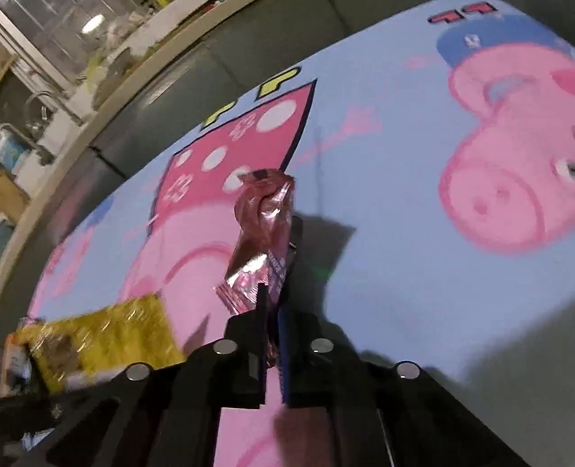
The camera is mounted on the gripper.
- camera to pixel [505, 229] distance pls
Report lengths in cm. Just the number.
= 8.8
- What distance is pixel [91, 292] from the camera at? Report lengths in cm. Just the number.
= 26.7
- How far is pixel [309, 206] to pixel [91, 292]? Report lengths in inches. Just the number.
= 11.2
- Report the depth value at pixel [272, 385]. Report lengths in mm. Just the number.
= 110
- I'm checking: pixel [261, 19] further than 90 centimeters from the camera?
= No.
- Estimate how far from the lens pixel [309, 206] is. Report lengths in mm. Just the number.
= 152
